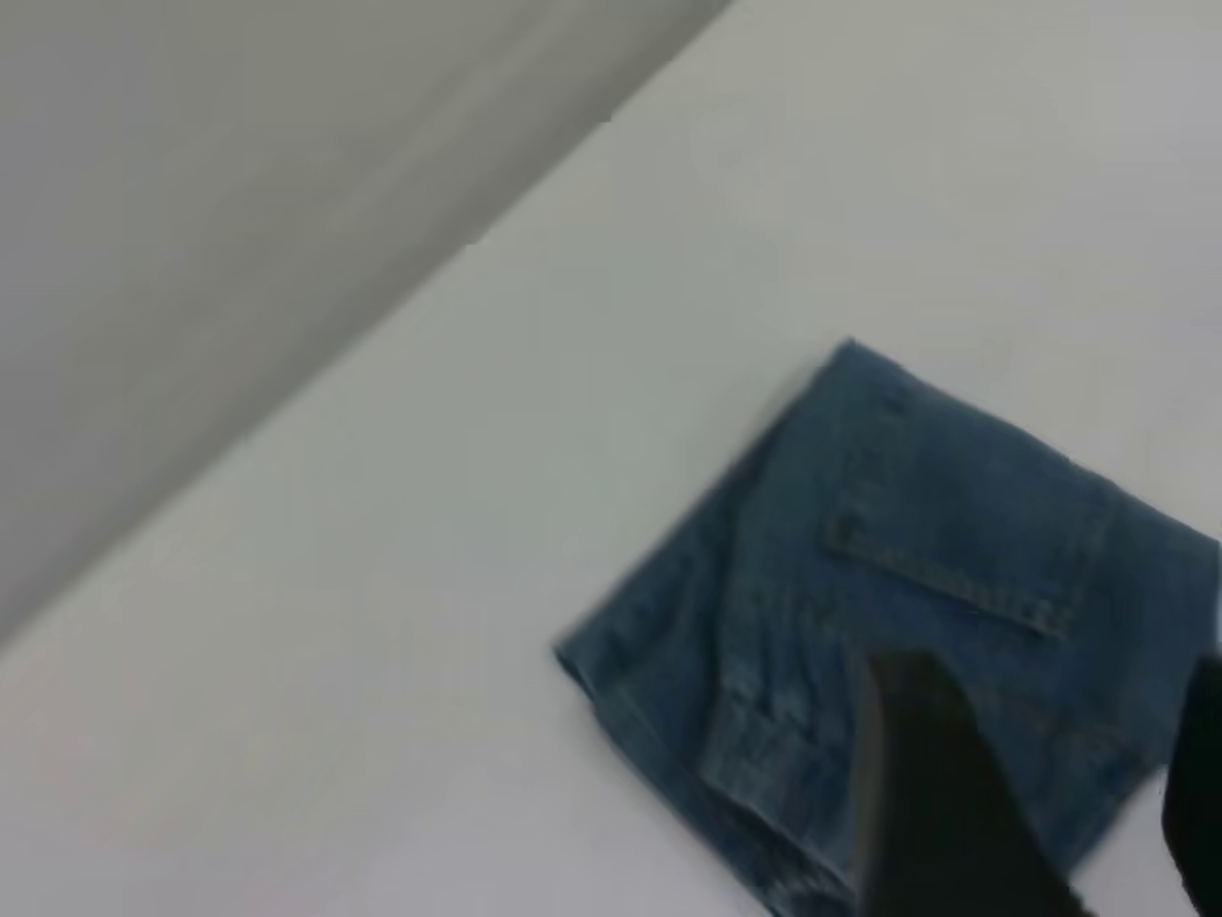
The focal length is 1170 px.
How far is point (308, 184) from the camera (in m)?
0.722
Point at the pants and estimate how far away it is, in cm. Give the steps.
Position in the image: (917, 554)
Edge pixels: (726, 474), (1104, 834)
Apparent size = √((1104 - 726)² + (834 - 474)²) = 522 px
True size ≈ 25.0 cm
Depth = focal length · true size / apparent size = 1170 · 25.0 / 522 = 56.0 cm
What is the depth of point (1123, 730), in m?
0.509
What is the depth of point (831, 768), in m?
0.517
